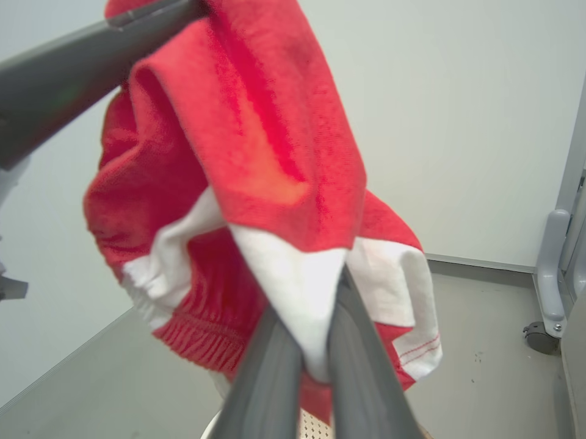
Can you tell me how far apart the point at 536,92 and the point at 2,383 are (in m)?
1.228

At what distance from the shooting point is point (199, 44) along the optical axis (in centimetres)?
9.1

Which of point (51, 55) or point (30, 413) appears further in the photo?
point (30, 413)

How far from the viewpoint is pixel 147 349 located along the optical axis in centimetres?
78.7

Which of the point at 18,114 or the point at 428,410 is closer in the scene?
the point at 18,114

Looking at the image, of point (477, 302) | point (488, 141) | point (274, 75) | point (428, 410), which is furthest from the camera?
point (477, 302)

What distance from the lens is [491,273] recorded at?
0.794 metres

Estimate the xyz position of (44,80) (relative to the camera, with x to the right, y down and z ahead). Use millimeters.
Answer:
(-82, -46, 98)

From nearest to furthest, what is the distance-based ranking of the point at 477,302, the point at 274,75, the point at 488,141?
the point at 274,75, the point at 488,141, the point at 477,302

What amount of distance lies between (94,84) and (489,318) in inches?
32.18

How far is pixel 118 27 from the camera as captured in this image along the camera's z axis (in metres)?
0.102

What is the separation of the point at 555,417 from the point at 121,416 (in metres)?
0.830

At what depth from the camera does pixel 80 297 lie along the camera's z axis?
2.332 ft

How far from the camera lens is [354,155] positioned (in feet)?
0.312

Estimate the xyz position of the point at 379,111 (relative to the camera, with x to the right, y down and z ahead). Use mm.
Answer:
(205, -254, 694)

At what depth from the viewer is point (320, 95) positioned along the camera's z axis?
3.71 inches

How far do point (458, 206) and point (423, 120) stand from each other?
22.5 cm

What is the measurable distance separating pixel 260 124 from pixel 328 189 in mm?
28

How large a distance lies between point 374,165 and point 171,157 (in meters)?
0.719

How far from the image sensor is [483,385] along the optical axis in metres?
0.540

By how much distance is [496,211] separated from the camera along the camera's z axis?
26.37 inches

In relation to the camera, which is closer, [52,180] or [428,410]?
[428,410]

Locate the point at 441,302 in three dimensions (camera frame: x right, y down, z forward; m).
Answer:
(0.374, 0.209, 0.734)
